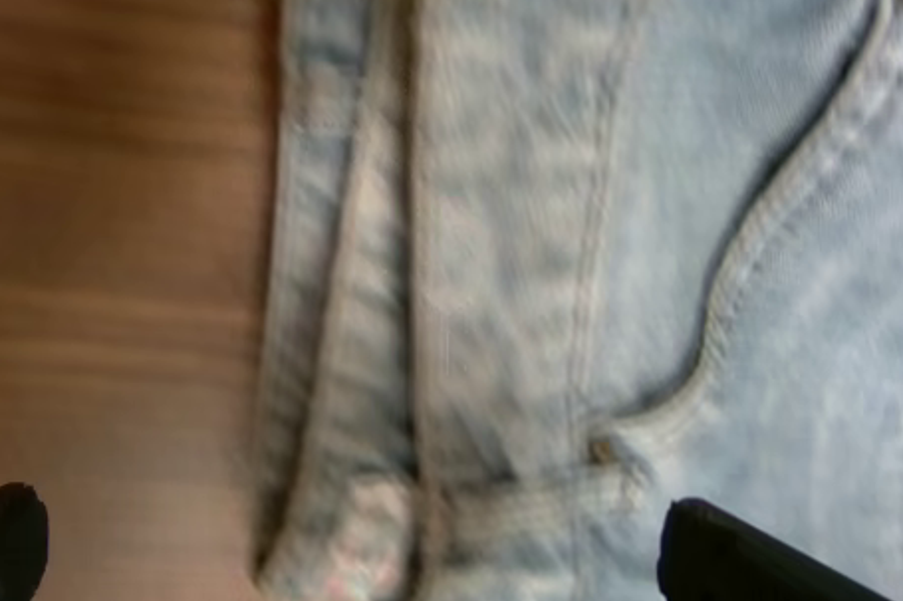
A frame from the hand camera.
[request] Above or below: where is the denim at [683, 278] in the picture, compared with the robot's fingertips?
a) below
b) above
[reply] b
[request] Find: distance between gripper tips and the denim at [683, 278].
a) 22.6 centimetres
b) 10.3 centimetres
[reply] b
